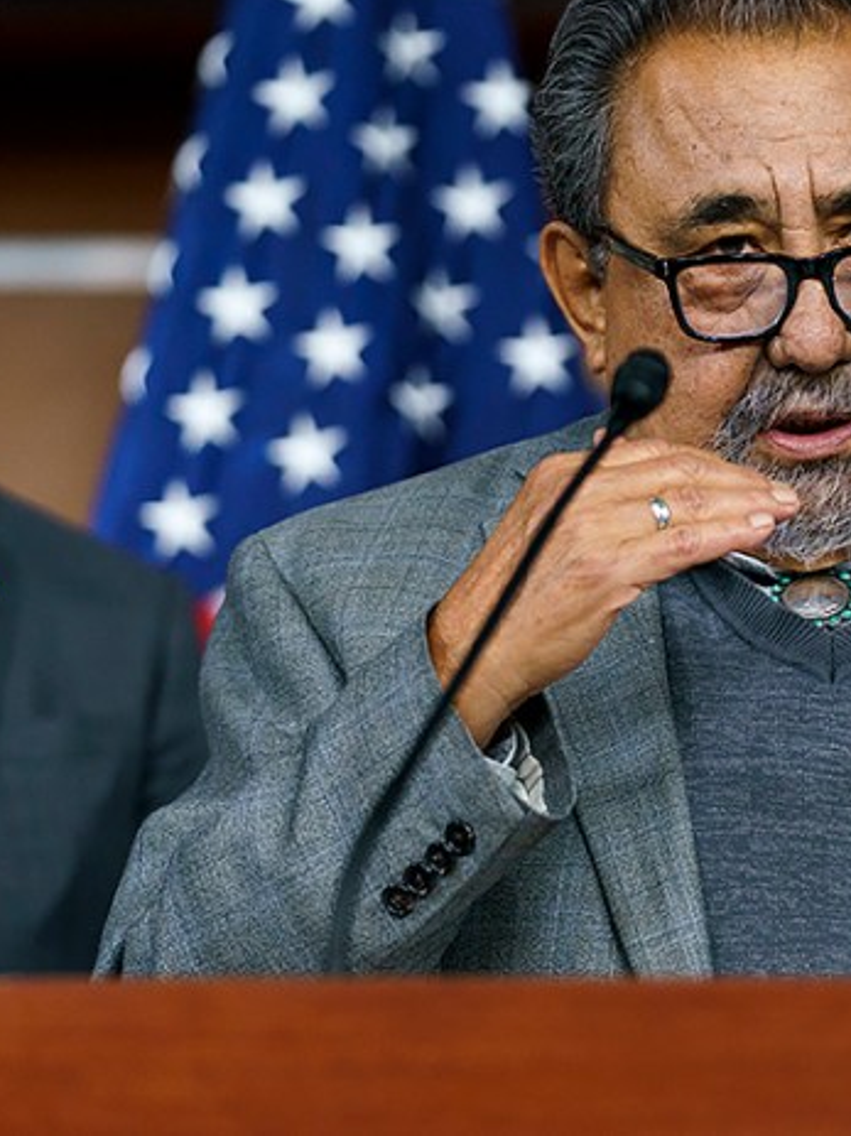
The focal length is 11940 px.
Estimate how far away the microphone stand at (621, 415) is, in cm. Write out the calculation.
Opposite edges: (657, 351), (321, 954)
True size ≈ 24.7 cm
Size in the image = sqrt((657 - 321)^2 + (954 - 351)^2) = 690 px
Depth = focal length * true size / size in the image = 11940 * 24.7 / 690 = 427.4 cm
